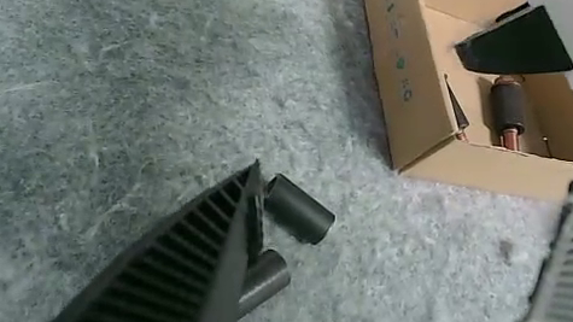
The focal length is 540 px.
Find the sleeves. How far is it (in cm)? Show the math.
Location: (299, 209)
Endpoints: (284, 226), (308, 195)
Apparent size = sqrt((308 - 284)^2 + (226 - 195)^2) = 39 px
Actual size: about 1.9 cm
Distance from the camera = focal length * actual size / apparent size = 540 * 1.9 / 39 = 26.3 cm
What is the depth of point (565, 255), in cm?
9.5
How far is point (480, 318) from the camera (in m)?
0.289
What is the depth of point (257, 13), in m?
0.329
